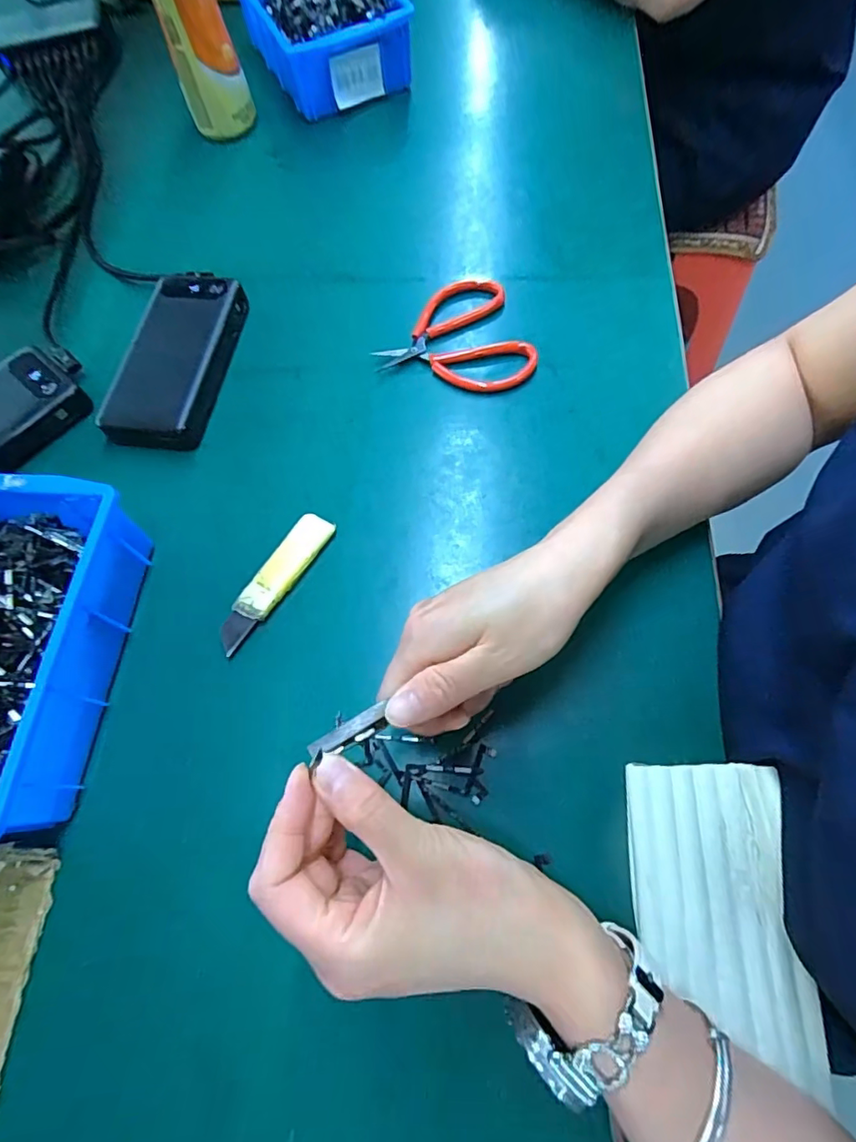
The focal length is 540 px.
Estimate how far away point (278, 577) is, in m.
0.354
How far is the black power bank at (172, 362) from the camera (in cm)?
42.5
